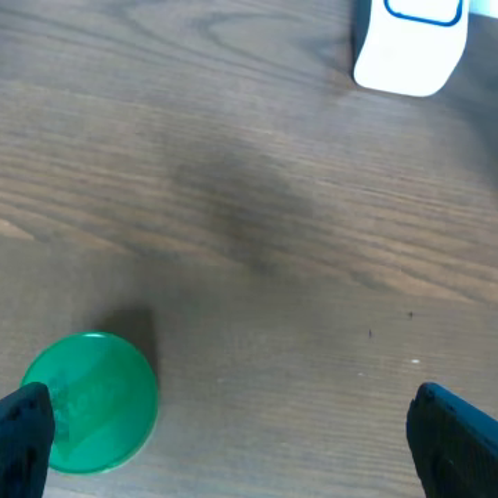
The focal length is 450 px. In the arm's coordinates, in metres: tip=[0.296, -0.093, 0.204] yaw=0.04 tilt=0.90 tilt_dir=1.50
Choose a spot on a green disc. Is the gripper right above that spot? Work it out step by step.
Green disc: pixel (93, 371)
Spot straight below the gripper: (174, 442)
Gap right in the picture: about -0.044 m
Gap up in the picture: about 0.028 m
Picture right, in the arm's axes = (cos(yaw), sin(yaw)) = (cos(0.04), sin(0.04)) = (0.999, 0.040)
Picture up, in the arm's axes = (-sin(yaw), cos(yaw)) = (-0.040, 0.999)
Move = gap right * picture right + gap up * picture up = -0.044 * (0.999, 0.040) + 0.028 * (-0.040, 0.999) = (-0.045, 0.026) m
Target = tip + move = (0.296, -0.093) + (-0.045, 0.026) = (0.251, -0.067) m
Length of the move = sqrt((-0.045)^2 + 0.026^2) = 0.052 m
Lined up (within 0.02 m)? 0.052 >= 0.02, so no
